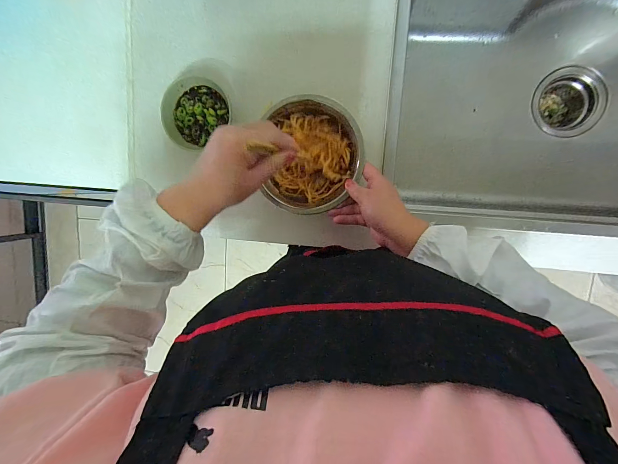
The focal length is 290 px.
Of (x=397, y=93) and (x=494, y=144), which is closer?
(x=397, y=93)

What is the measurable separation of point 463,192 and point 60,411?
0.71m

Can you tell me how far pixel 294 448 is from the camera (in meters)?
0.14

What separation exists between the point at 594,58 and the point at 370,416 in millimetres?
891

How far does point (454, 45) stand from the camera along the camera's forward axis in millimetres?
599

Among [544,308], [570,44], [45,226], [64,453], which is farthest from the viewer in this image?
[45,226]

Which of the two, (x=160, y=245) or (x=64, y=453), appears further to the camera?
(x=160, y=245)

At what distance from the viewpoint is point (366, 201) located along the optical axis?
38.2cm

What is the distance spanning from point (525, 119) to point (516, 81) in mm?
83

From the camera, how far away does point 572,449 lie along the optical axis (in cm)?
13.0

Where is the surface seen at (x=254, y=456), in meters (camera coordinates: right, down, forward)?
(-0.027, 0.109, 0.139)

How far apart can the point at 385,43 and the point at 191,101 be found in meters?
0.32

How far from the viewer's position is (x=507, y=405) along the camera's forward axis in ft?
0.48

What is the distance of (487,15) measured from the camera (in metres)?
0.55

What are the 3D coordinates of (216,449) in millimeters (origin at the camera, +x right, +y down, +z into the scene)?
(-45, 106, 140)

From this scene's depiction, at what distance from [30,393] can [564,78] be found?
924 millimetres

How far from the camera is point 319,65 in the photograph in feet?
1.54

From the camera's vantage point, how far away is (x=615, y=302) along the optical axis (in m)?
1.13

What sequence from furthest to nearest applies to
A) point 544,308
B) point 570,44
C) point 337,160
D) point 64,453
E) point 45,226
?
point 45,226
point 570,44
point 337,160
point 544,308
point 64,453

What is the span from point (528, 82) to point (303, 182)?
54.9cm

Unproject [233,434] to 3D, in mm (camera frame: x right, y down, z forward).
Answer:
(-38, 102, 145)

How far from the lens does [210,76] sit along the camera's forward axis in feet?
1.57

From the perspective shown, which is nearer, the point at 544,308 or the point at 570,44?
the point at 544,308
